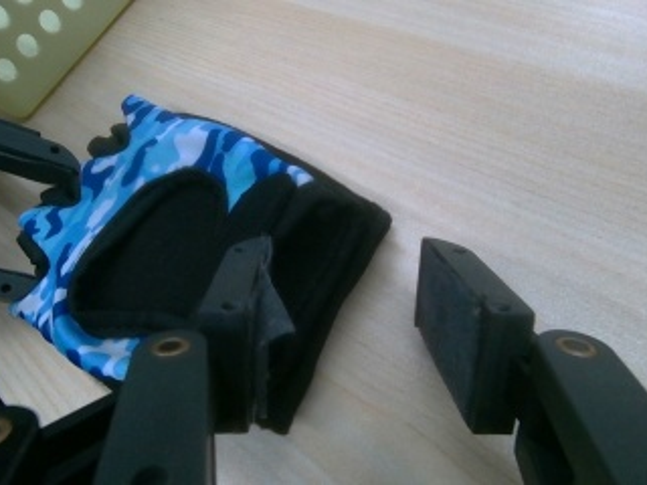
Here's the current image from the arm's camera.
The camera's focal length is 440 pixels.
How far off is the surface at (593, 334) from whoever took this picture, in inches? About 4.3 inches
Say whether the surface at (249, 180) sits closer to the lens than the surface at (555, 71) does. (yes/no) Yes
Tell me which of the surface at (358, 437) and the surface at (37, 263) sits nearer to the lens. The surface at (358, 437)
For my depth test, please say which of the surface at (187, 352) and the surface at (110, 205) is the farther object. The surface at (110, 205)
What distance is there between the surface at (37, 263) and the surface at (593, 334), in inches? About 6.6 inches
